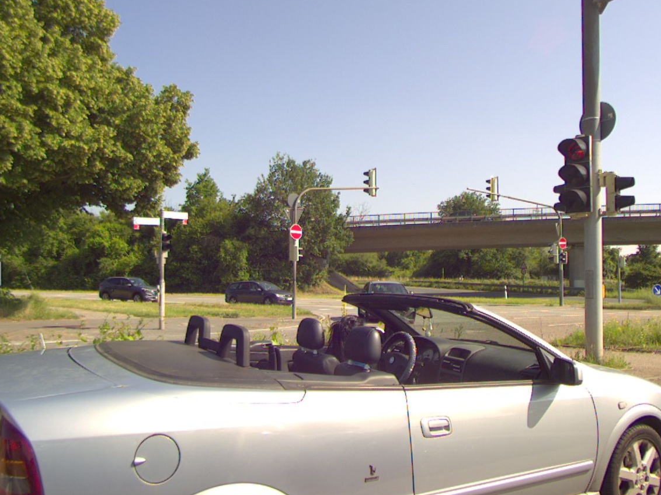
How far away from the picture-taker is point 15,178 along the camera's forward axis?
56.6ft

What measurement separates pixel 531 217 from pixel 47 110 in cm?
4467

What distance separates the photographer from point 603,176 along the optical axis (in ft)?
28.9

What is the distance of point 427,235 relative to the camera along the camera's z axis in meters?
58.0

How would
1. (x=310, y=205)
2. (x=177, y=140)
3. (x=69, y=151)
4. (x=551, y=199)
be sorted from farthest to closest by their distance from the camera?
(x=310, y=205) → (x=177, y=140) → (x=69, y=151) → (x=551, y=199)

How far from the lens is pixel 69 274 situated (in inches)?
2143

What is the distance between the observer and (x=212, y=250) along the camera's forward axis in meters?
49.6

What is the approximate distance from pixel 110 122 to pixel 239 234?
31479 mm

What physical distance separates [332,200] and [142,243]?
18651mm

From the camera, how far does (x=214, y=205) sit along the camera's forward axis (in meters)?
52.8

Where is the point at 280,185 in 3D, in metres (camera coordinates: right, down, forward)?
(-4.18, -4.88, 47.32)

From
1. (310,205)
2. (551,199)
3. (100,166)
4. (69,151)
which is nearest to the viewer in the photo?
(551,199)

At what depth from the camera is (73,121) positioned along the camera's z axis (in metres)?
17.7

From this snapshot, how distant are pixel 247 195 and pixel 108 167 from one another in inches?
1228

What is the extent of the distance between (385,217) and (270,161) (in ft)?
43.3

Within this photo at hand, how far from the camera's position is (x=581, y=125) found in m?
9.12

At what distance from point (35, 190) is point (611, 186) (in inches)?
774

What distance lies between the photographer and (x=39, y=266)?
56225 millimetres

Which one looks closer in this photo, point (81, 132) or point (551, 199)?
point (551, 199)

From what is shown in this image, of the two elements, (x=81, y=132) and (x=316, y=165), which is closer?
(x=81, y=132)

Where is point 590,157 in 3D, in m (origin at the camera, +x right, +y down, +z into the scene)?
(3.97, -1.33, 8.98)

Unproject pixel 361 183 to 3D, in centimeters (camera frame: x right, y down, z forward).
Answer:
(135, -267, 2536)

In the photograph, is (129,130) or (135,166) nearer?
(129,130)
